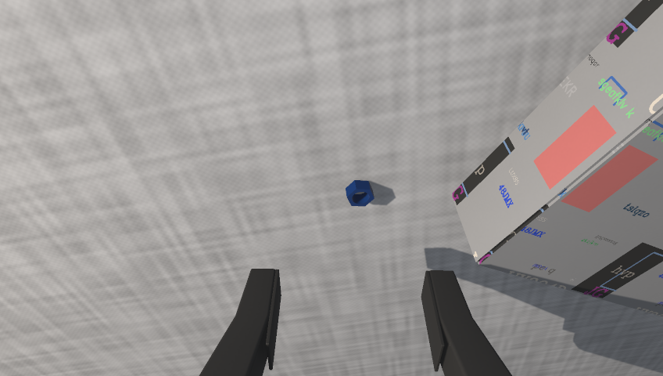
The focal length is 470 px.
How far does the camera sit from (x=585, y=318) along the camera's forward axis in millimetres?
284

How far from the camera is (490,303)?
0.260m

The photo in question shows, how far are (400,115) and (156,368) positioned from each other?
0.731 ft

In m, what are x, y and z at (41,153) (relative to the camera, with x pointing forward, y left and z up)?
(0.159, 0.099, 0.012)

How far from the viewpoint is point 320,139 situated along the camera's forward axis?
0.165 meters

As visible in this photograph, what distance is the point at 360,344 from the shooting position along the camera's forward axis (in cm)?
28.3

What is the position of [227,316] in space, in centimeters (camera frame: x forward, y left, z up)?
(24.6, 5.5, -6.8)

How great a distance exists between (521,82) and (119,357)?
25.5 cm

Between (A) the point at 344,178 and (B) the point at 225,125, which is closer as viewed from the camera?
(B) the point at 225,125

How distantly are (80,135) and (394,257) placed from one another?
14.0cm

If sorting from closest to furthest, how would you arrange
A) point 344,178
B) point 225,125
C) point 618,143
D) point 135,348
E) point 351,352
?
1. point 618,143
2. point 225,125
3. point 344,178
4. point 135,348
5. point 351,352

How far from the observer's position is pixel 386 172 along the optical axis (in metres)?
0.180

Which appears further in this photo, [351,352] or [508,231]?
[351,352]

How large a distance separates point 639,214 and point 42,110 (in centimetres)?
19.7

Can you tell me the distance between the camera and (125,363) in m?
0.274

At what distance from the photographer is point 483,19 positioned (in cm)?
13.8

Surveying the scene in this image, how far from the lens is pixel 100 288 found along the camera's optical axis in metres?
0.218

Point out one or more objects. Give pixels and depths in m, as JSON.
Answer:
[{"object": "nut", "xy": [362, 197], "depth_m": 0.185}]
